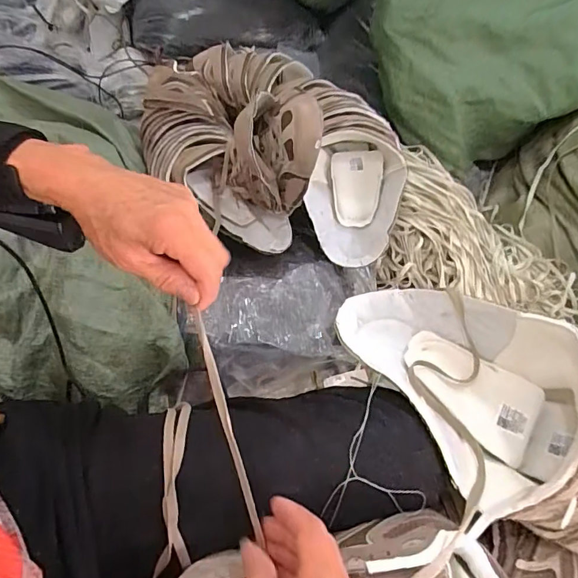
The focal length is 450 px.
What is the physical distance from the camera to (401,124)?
0.909 metres

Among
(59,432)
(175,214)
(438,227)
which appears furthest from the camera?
(438,227)

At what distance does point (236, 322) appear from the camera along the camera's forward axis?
693 mm

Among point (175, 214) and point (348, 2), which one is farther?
point (348, 2)

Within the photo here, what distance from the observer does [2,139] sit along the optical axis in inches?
10.57

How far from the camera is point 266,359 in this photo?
2.276ft

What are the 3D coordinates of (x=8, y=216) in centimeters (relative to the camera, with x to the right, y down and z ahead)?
(-21.1, -5.5, 31.9)

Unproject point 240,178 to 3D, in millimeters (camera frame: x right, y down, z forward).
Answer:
(-78, -175, 685)

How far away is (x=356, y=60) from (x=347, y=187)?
0.360 metres

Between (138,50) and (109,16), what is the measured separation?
0.478ft

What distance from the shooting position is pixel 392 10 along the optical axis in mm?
779

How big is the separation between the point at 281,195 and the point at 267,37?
67.8 centimetres

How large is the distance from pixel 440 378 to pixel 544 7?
781mm

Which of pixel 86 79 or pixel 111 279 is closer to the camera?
pixel 111 279

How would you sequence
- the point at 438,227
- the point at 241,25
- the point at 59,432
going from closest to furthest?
the point at 59,432, the point at 438,227, the point at 241,25

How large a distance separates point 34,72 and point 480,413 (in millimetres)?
1096

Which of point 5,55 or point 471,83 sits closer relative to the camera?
point 471,83

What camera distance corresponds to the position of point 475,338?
44.9 centimetres

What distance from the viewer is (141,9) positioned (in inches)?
41.09

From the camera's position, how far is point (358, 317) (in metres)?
0.470

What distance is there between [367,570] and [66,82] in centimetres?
108.7

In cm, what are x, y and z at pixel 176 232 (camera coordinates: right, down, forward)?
(-7.1, -3.6, 27.4)

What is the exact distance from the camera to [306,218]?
0.752 meters
